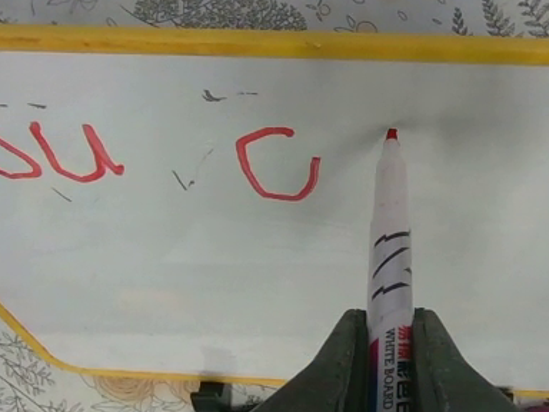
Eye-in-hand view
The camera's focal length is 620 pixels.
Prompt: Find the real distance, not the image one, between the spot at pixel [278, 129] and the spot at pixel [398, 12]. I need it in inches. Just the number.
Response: 7

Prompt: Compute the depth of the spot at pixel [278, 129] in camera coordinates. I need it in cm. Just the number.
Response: 19

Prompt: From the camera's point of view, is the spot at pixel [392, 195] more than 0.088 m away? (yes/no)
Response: yes

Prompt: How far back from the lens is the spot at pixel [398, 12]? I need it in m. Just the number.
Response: 0.33

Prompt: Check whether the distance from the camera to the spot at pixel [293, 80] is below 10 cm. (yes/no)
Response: no

